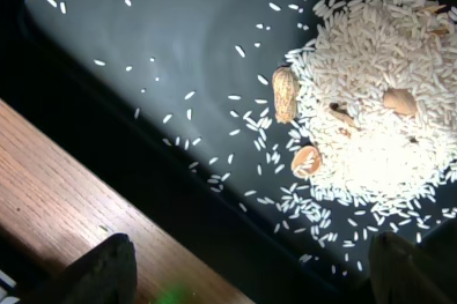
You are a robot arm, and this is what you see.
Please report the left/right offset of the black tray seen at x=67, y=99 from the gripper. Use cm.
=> left 9.4 cm
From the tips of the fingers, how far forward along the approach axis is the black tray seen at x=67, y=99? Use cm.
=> 10.8 cm
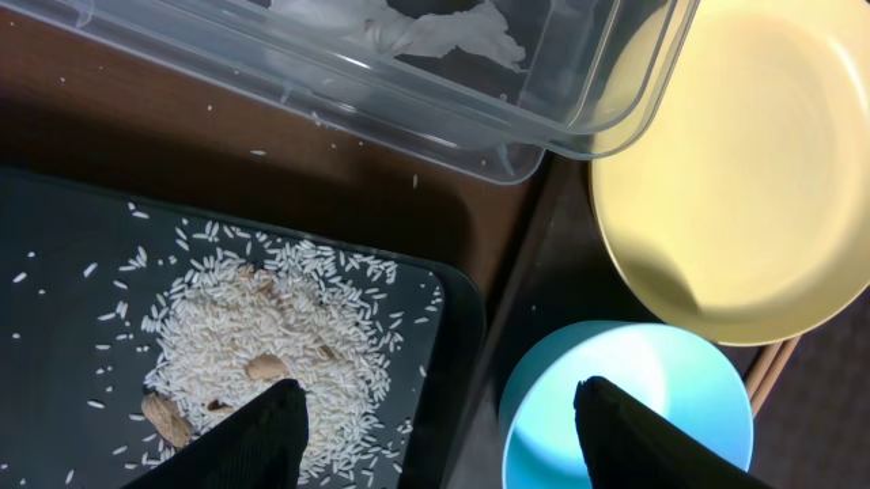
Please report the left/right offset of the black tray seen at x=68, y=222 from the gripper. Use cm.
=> left 15.8 cm
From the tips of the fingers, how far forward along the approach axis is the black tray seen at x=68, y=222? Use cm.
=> 10.1 cm
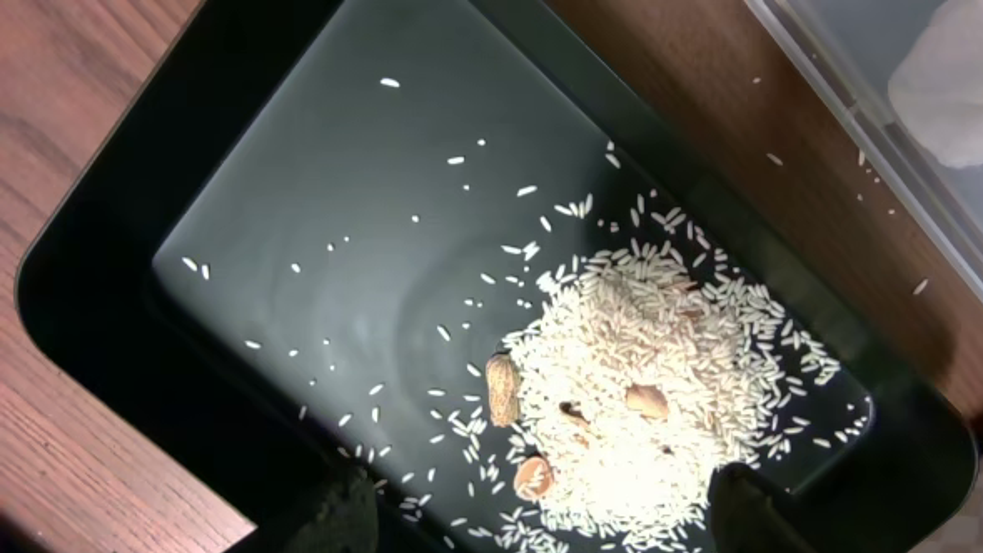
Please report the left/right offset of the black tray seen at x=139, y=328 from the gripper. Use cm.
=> left 15.1 cm
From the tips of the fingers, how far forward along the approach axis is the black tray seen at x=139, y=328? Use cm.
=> 10.7 cm
